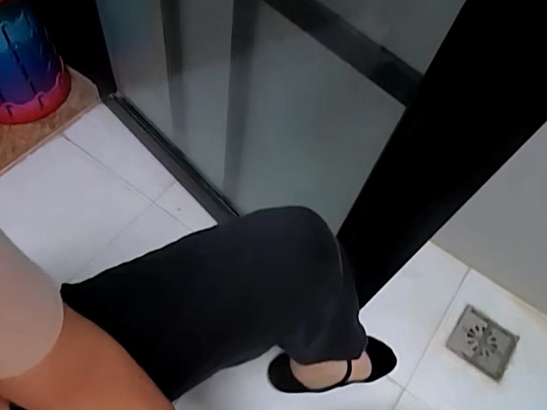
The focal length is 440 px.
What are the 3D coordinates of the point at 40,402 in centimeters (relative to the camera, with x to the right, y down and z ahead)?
(-16.3, 13.8, 29.5)

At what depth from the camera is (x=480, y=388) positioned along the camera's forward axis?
0.810m

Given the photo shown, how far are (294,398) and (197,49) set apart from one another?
614 millimetres

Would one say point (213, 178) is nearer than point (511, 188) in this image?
No

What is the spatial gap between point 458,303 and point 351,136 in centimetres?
39.5

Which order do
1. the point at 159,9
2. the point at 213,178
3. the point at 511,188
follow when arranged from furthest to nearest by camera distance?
the point at 213,178 → the point at 511,188 → the point at 159,9

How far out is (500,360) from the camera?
840 mm

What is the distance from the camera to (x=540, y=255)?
2.543 feet

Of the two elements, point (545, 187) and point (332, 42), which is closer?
point (332, 42)

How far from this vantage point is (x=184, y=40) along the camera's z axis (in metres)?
0.668

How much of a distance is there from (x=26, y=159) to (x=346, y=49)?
80.7 cm

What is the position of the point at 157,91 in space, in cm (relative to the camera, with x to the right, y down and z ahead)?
(-22.3, -21.8, 82.6)

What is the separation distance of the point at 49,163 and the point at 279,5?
717 mm

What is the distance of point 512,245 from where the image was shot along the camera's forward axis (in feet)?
2.615

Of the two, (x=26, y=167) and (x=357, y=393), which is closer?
(x=357, y=393)

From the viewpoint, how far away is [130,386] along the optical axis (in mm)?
312

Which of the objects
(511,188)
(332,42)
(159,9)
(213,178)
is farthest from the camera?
(213,178)

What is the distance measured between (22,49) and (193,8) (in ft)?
1.496

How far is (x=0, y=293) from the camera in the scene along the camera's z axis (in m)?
0.230

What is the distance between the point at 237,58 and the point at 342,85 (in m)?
0.164

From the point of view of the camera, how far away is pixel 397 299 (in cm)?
87.7

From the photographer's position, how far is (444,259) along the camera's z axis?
90.9 cm

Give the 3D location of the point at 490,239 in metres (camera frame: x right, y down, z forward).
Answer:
(0.388, 0.062, 0.815)
